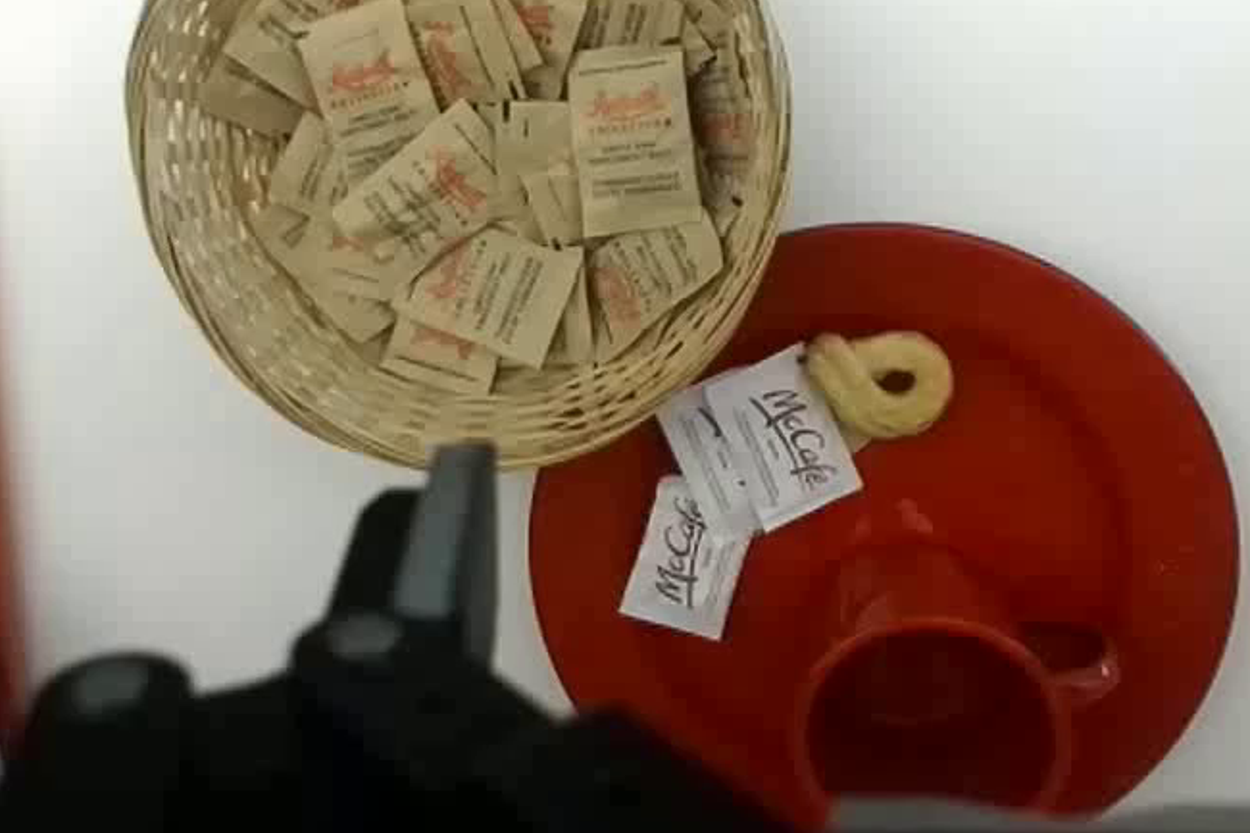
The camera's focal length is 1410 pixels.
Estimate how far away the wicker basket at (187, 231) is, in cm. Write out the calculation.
True size ≈ 21.7 cm
Edge pixels: (127, 125), (789, 125)
Size in pixels = 789 - 127 = 662 px
Distance from the camera = focal length * true size / size in pixels = 1410 * 21.7 / 662 = 46.2 cm
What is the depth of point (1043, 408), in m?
0.51
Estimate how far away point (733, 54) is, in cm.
45.0
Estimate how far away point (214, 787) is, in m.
0.10
